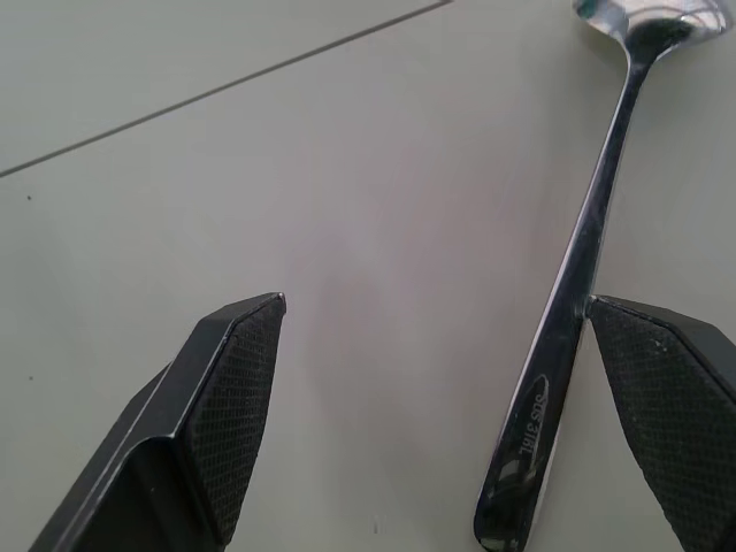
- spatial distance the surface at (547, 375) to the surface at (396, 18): 0.130 metres
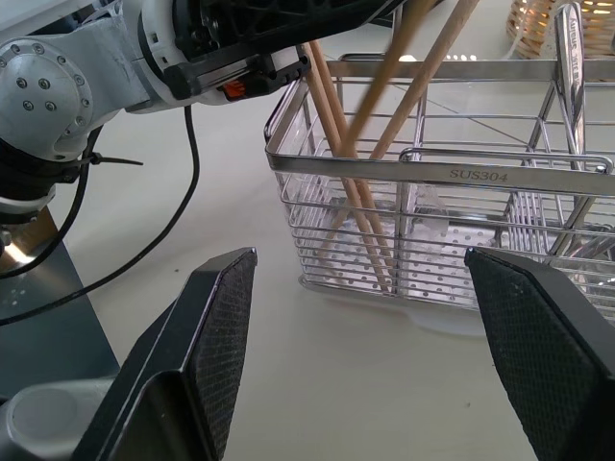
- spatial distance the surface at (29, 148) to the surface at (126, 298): 0.139 metres
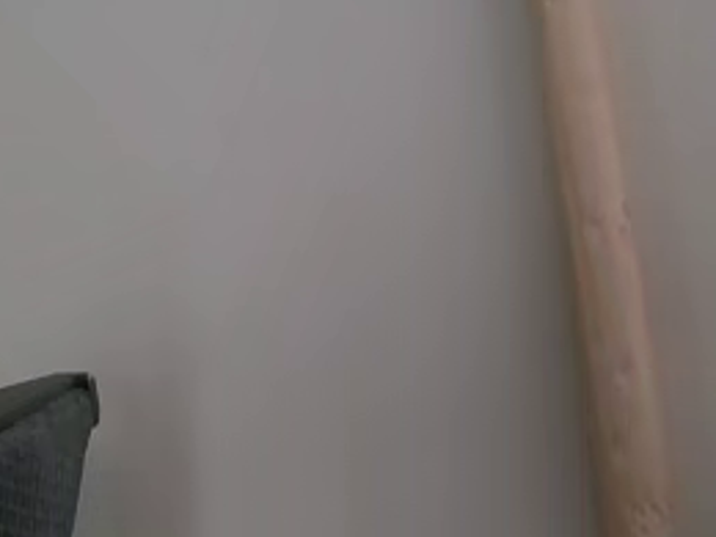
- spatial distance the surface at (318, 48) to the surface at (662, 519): 0.064 metres
